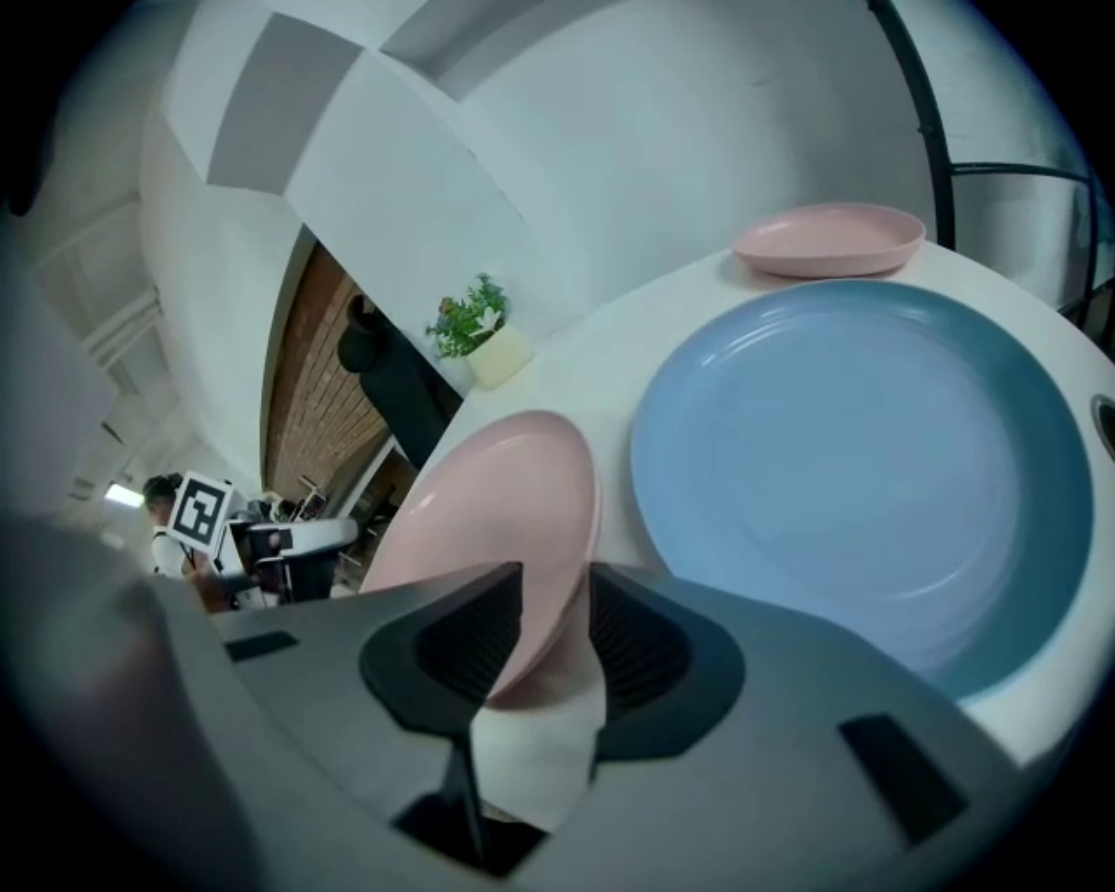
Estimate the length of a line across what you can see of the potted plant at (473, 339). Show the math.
Physical span ≈ 13.1 cm
Edges: (446, 358), (506, 318)
Span in pixels = √((506 - 446)² + (358 - 318)²) = 72 px
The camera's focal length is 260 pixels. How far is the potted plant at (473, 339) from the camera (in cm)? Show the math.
Depth = focal length × physical span / span in pixels = 260 × 13.1 / 72 = 47.3 cm
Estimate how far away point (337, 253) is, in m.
0.446
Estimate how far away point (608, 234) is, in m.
0.448
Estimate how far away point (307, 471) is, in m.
1.918
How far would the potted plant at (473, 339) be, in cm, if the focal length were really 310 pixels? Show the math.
Depth = focal length × physical span / span in pixels = 310 × 13.1 / 72 = 56.4 cm
